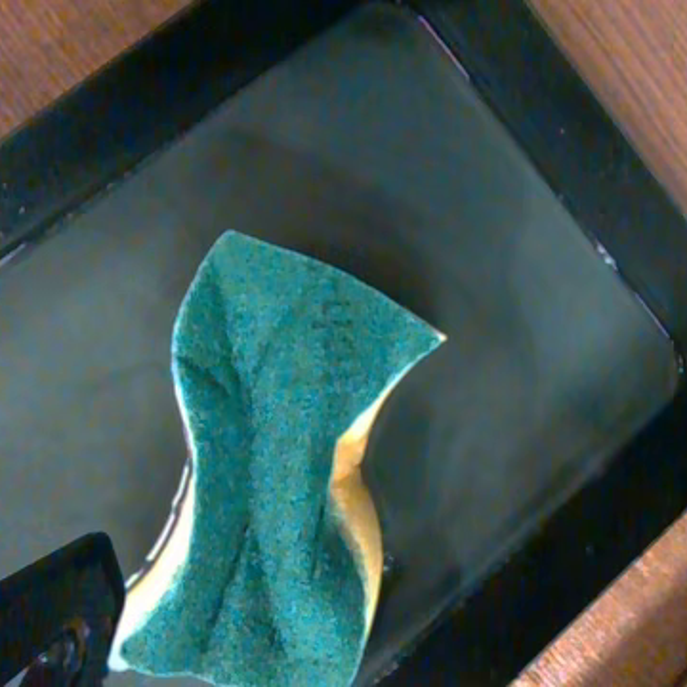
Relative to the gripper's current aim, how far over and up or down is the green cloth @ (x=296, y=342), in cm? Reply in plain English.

I'd say 3.5 cm left and 0.0 cm up.

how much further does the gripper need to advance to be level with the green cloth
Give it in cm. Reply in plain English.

7.7 cm ahead.

